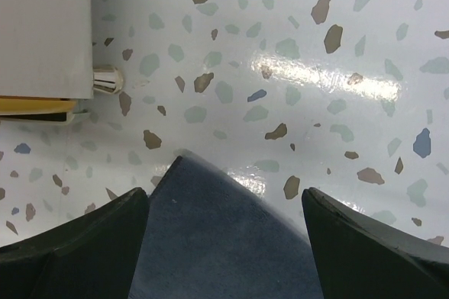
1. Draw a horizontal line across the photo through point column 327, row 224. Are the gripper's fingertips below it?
No.
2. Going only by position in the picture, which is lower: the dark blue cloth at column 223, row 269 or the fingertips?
The dark blue cloth at column 223, row 269.
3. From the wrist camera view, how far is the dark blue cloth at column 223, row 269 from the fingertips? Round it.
About 14 centimeters.
